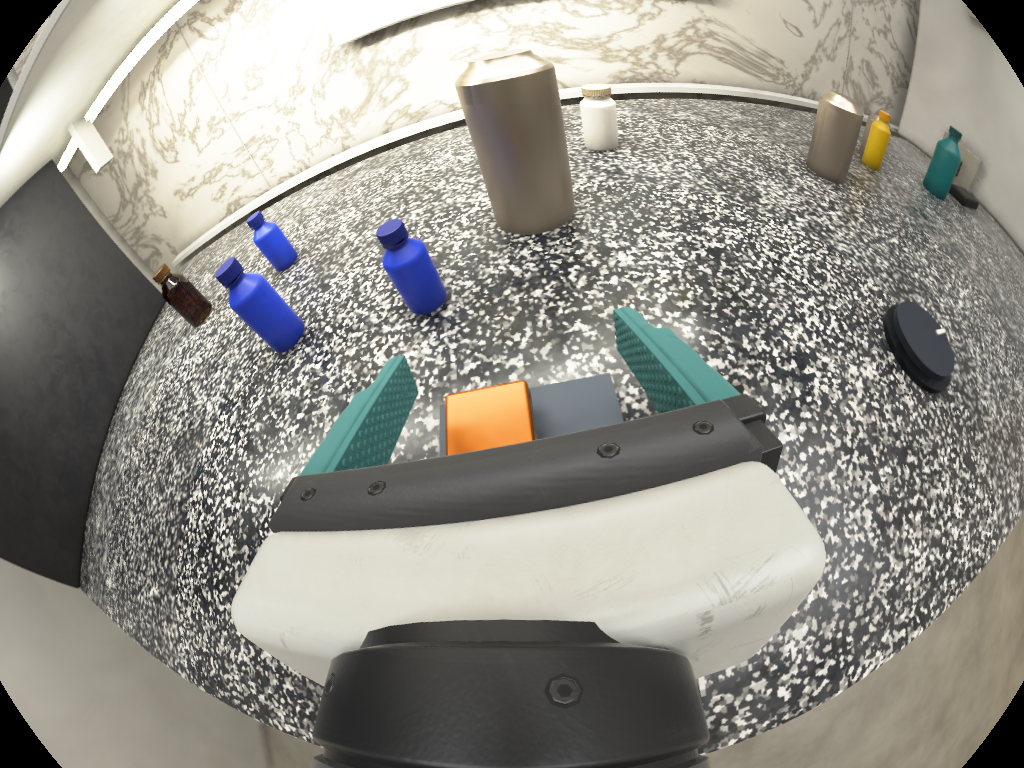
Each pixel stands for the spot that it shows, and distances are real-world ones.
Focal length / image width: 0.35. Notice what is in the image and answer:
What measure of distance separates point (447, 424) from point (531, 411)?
0.163ft

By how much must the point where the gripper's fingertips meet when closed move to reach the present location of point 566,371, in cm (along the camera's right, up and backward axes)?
(4.0, -0.8, -7.3)

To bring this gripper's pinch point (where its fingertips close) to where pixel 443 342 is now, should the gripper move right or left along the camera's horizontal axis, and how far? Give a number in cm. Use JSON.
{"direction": "left", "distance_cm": 5.8}

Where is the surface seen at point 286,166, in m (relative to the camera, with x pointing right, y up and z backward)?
(-0.611, 0.589, -0.704)

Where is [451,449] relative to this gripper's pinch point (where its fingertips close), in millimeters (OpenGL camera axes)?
(-34, -54, -12)

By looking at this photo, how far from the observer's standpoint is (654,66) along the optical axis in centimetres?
57.9

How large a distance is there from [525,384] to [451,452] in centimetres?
5.8

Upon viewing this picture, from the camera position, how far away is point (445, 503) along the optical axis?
0.213ft

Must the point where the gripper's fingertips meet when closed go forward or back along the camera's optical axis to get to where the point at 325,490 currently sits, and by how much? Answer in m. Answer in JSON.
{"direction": "back", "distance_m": 0.109}

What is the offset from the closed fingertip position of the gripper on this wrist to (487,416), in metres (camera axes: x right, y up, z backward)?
(-0.014, -0.035, -0.018)

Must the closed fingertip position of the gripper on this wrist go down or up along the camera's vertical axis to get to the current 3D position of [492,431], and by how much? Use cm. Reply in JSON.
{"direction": "down", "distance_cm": 4.3}

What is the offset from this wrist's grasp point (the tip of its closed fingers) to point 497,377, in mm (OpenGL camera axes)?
(-10, -12, -82)

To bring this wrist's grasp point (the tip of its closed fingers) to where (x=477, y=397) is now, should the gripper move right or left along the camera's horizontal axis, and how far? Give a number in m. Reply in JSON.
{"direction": "left", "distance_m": 0.020}

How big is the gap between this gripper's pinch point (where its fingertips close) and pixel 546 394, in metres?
0.060

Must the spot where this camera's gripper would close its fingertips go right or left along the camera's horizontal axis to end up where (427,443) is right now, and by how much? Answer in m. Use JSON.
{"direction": "left", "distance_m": 0.061}

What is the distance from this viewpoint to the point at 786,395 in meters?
0.208

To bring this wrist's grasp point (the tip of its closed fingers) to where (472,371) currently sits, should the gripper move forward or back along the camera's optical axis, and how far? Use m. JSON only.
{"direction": "forward", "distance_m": 0.090}

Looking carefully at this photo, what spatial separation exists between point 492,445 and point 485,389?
3.7cm

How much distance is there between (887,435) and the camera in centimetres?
16.6

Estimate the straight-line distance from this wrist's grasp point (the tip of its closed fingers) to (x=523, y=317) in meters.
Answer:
0.115
